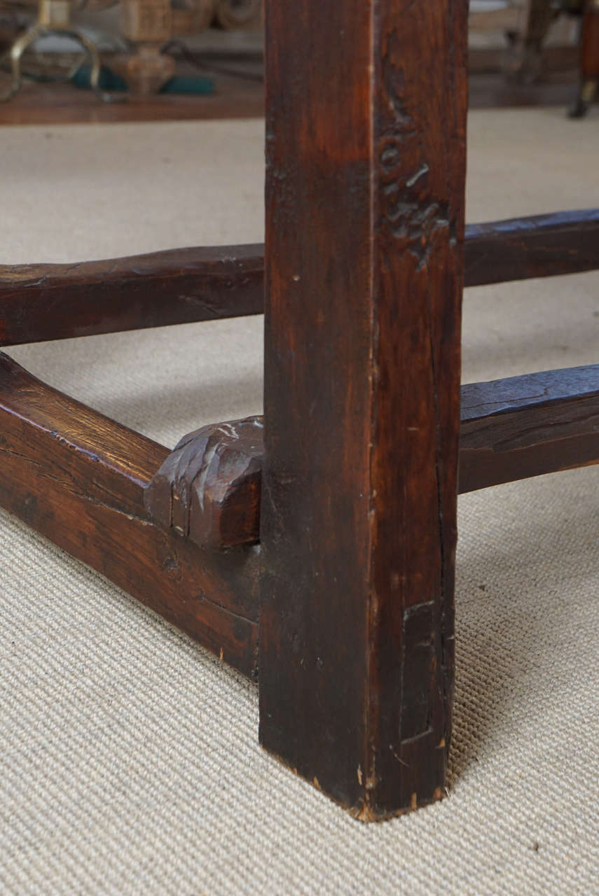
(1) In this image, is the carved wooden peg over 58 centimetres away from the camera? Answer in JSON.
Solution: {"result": true}
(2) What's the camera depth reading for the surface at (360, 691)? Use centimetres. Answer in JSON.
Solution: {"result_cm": 83.1}
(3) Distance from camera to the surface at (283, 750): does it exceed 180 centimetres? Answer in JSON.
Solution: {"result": false}
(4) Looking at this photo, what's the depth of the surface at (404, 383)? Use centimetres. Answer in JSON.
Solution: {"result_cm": 80.0}
